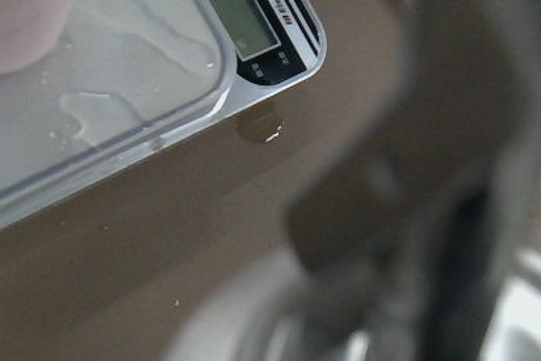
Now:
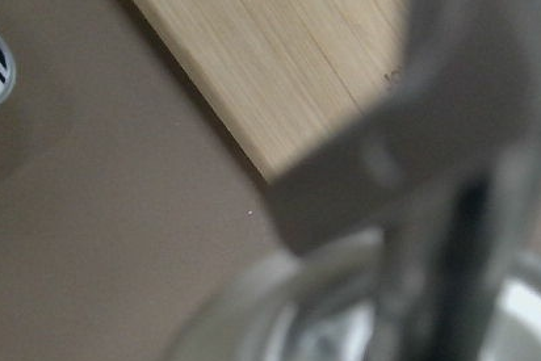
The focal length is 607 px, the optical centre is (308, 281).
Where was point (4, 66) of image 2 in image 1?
[317, 40]
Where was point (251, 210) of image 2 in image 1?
hidden
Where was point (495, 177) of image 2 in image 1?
on the gripper
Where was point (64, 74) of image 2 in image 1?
[346, 63]
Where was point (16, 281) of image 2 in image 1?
hidden
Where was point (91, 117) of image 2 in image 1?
[367, 106]
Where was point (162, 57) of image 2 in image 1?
hidden
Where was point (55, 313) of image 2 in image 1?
hidden
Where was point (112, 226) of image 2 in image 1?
hidden
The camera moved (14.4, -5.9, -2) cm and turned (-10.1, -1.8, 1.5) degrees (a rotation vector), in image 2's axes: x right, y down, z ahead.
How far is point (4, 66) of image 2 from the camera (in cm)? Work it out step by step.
Match in image 1: (317, 40)
Lens distortion: small
Corrected for the turn = (317, 40) rotated by (10.1, 1.8, -1.5) degrees = (329, -95)
Disparity in x = 329 - 4 = 325 px
Pixels from centre = 329 - 308 = 21 px
Depth = (focal length * move right - pixels from centre * move ahead) / disparity = (607 * 14.4 - 21 * (-2)) / 325 = (8740.8 - (-42)) / 325 = 8782.8 / 325 = 27.0 cm
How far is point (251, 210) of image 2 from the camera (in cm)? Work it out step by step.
Match in image 1: hidden, so can't triangulate
Depth by eye ≈ 33.4 cm
